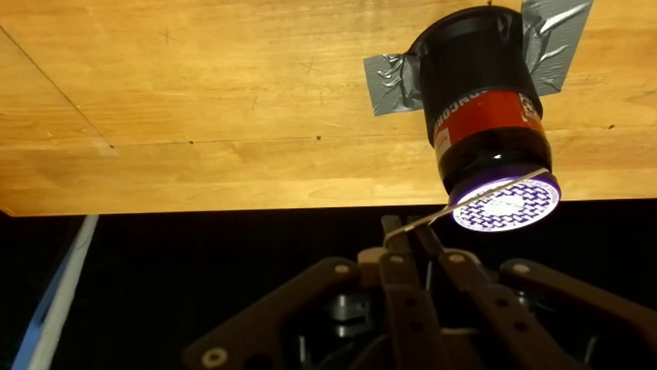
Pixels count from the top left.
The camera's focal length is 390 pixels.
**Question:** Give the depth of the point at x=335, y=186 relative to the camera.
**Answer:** 49.0 cm

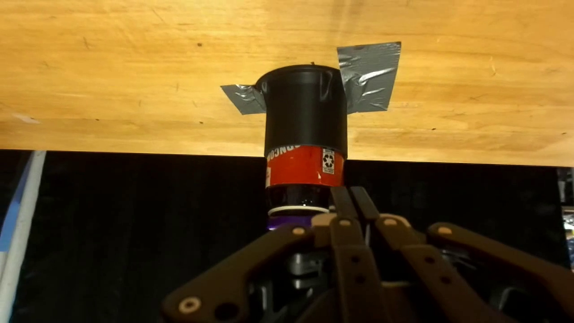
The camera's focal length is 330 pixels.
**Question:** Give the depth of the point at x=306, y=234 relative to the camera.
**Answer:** 12.3 cm

